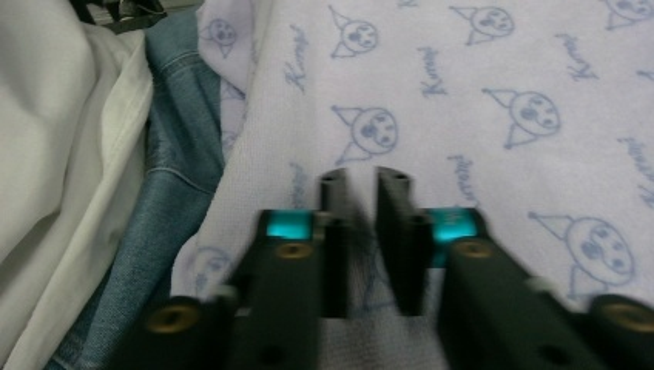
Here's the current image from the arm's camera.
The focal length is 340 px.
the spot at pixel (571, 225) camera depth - 0.133 m
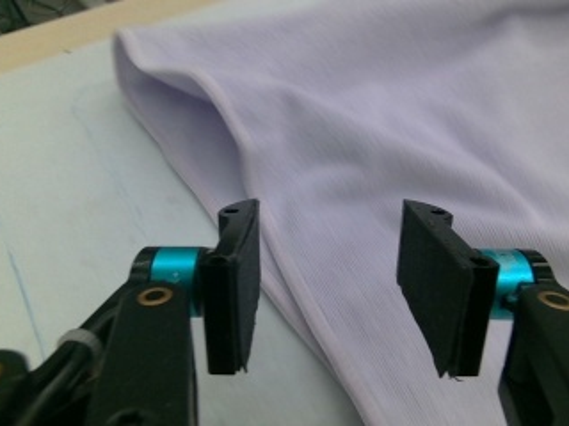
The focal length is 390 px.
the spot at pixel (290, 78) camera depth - 0.234 m
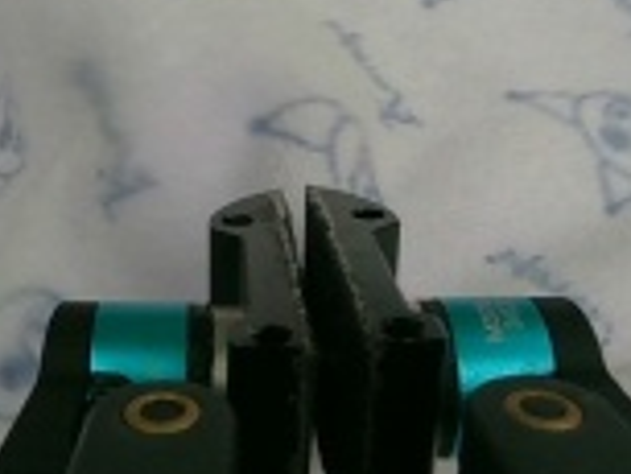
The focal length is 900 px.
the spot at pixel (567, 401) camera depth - 0.077 m
